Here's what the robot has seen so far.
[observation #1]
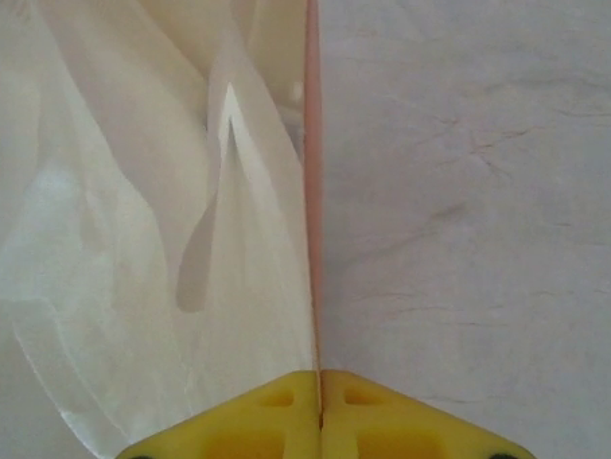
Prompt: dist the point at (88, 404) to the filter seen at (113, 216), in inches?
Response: about 2.6 in

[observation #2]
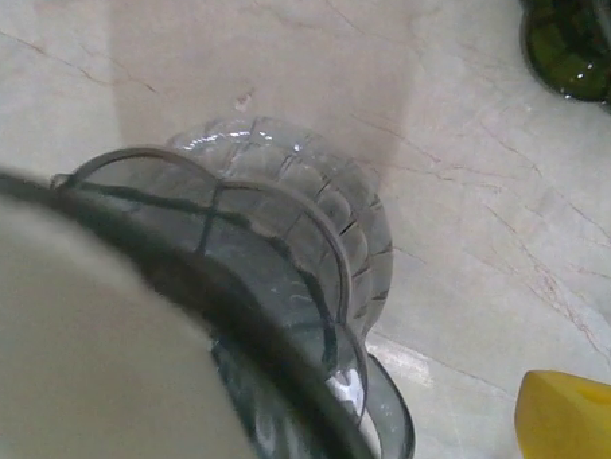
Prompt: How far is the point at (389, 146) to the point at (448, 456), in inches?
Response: about 5.6 in

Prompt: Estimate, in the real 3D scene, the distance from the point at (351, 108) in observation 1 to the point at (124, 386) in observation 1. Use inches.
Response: about 5.2 in

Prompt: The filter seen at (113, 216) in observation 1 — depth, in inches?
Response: about 7.5 in

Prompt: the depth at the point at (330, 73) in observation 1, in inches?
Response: about 8.0 in

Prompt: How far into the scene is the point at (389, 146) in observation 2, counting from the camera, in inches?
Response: about 8.3 in

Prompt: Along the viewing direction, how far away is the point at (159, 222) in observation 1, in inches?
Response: about 7.5 in

